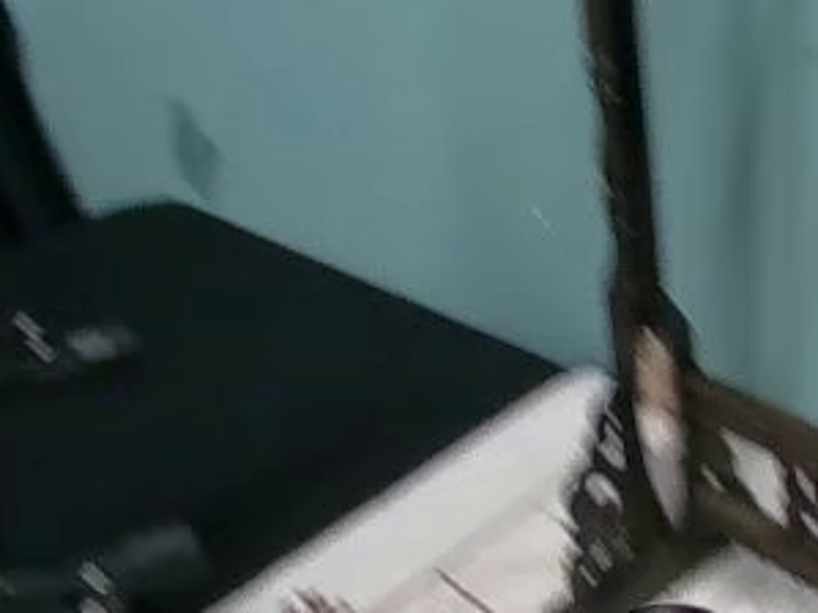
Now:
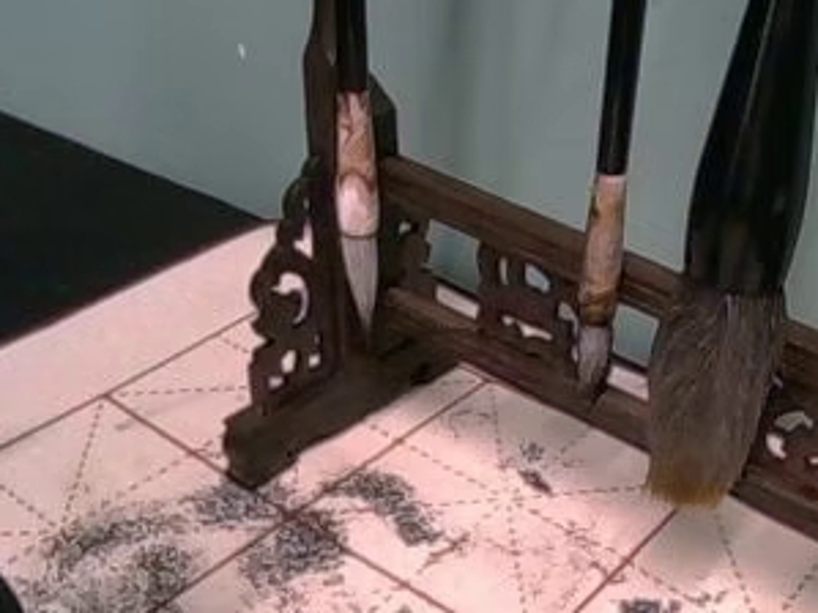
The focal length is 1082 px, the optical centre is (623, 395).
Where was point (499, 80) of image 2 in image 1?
[788, 249]
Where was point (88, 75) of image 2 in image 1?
[407, 239]
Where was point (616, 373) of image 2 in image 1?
out of view
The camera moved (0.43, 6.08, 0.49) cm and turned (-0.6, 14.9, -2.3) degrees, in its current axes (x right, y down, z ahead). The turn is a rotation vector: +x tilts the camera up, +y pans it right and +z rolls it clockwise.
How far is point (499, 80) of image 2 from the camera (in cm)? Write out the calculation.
Same point in image 1: (788, 249)
Lens distortion: small
With the camera's turn undone = (788, 249) rotated by (0.6, -14.9, 2.3) degrees = (511, 239)
Parallax in y = 239 - 80 = 159 px
Pixels from centre = 239 - 395 = -156 px
Depth = (focal length * move down - pixels from centre * move ahead) / parallax = (1082 * 6.08 - (-156) * 0.49) / 159 = (6578.56 - (-76.44)) / 159 = 6655 / 159 = 41.9 cm
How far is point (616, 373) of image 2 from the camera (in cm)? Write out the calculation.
Same point in image 1: out of view, so can't triangulate
Depth: about 32.9 cm
